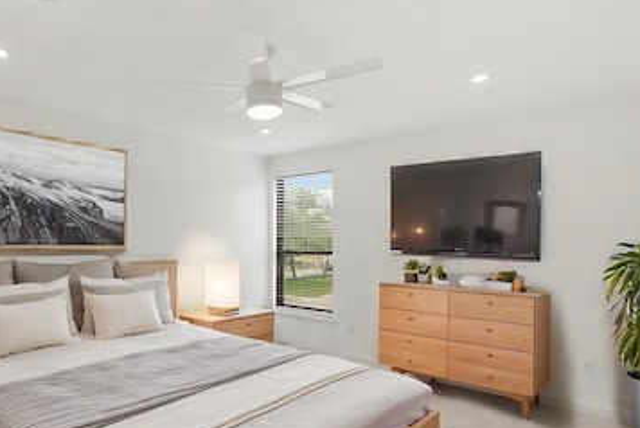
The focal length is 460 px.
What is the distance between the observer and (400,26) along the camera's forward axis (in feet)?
8.16

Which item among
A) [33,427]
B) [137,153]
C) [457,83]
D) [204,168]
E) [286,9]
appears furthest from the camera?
[204,168]

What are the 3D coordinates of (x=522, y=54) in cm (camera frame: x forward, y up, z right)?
(301, 91, 110)

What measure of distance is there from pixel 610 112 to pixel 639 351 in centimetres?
176

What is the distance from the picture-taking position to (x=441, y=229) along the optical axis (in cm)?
461

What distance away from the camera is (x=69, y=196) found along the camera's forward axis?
11.6ft

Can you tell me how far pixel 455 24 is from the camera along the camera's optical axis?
2.51m

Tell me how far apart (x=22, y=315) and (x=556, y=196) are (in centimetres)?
412

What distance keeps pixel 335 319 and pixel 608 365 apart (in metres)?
2.39

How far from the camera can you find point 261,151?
220 inches

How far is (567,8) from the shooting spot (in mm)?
2451

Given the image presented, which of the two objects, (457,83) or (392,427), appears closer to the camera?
(392,427)

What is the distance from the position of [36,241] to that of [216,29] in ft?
7.43

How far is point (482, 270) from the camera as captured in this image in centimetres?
454

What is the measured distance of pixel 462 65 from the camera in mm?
3100

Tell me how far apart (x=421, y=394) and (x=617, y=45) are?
2.21 meters

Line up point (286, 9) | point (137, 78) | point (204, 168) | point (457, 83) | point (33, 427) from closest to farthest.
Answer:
1. point (33, 427)
2. point (286, 9)
3. point (137, 78)
4. point (457, 83)
5. point (204, 168)

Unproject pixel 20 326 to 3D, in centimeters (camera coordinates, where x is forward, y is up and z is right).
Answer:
(251, -69, -185)

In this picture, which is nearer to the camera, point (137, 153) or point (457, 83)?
point (457, 83)

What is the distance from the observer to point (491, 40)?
9.03 ft

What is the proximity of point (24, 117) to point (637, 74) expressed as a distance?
4.30 metres

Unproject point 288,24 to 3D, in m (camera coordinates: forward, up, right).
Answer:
(2.33, 0.93, -0.18)
